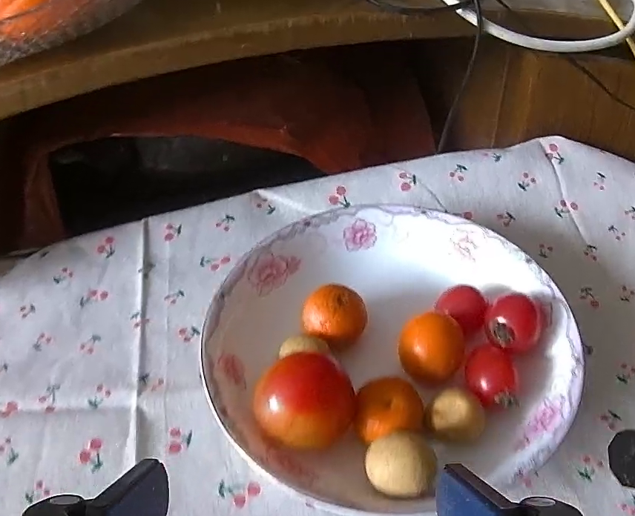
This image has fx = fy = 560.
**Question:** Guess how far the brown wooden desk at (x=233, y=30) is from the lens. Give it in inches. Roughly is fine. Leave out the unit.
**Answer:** 12

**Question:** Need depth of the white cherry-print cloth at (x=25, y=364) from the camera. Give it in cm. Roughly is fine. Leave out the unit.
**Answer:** 29

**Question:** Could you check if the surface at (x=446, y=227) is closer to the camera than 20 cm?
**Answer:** no

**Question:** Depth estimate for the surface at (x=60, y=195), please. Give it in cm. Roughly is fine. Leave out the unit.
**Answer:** 39

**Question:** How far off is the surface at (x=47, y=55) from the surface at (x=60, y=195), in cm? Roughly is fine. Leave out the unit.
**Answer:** 14

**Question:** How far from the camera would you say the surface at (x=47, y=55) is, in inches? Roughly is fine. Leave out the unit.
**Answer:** 11

